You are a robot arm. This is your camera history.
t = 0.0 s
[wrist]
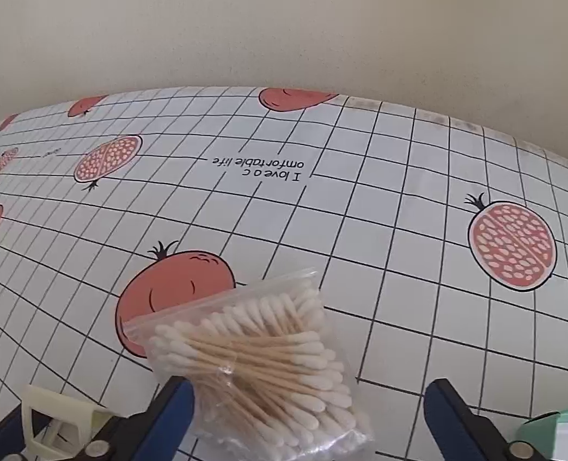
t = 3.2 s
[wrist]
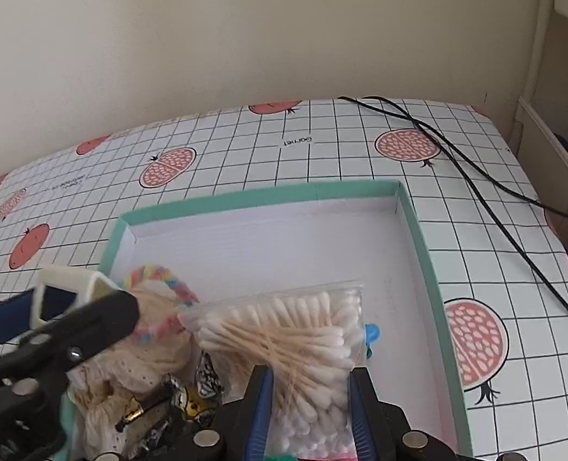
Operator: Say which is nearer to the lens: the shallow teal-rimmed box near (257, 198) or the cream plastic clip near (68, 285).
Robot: cream plastic clip
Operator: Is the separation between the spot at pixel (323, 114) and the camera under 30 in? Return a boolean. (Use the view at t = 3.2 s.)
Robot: true
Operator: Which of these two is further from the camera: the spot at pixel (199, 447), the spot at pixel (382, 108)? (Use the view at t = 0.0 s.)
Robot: spot at pixel (382, 108)
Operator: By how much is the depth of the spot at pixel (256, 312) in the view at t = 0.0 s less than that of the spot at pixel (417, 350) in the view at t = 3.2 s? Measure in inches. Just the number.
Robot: 1.9
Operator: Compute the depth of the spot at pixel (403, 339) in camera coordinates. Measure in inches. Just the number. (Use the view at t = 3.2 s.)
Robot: 7.2
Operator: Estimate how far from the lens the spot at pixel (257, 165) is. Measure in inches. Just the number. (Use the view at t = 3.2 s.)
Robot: 12.8
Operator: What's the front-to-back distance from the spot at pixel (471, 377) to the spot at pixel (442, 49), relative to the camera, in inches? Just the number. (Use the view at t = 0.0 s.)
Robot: 5.1
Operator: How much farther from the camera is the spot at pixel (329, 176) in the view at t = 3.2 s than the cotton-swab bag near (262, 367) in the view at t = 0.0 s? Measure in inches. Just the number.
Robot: 7.3
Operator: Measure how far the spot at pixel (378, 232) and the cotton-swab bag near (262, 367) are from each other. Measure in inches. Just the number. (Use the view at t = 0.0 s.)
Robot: 4.0
